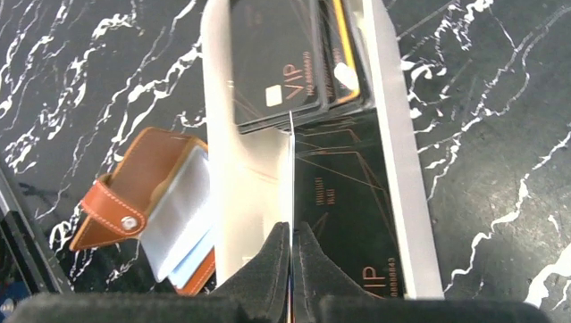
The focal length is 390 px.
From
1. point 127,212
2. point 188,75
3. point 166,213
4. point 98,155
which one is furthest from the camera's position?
point 98,155

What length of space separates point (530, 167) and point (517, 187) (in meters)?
0.013

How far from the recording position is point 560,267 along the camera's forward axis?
0.193m

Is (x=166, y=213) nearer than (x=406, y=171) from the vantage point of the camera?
No

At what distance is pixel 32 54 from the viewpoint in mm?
492

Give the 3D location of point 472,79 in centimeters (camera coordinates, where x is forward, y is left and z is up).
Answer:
(23.4, -11.4, 5.0)

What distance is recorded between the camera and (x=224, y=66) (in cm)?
23.6

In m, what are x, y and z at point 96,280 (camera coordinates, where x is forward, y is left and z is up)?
(0.360, 0.176, -0.112)

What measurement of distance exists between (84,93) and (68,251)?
168 millimetres

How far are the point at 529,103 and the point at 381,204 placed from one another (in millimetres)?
111

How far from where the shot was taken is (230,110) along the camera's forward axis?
230mm

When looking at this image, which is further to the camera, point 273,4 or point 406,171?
point 273,4

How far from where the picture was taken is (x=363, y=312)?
0.105 ft

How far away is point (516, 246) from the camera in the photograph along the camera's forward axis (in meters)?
0.205

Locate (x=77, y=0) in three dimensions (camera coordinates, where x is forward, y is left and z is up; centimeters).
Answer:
(46.5, 24.2, 18.7)

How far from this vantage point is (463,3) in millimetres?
245

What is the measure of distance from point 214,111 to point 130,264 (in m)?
0.195

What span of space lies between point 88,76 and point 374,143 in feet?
1.171

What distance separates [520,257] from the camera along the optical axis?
20.3cm

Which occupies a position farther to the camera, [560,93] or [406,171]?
[560,93]

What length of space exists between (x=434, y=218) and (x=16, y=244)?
443mm

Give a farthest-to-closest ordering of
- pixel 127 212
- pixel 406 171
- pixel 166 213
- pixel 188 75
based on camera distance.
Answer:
pixel 188 75, pixel 166 213, pixel 127 212, pixel 406 171

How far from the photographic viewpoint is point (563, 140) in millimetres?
204
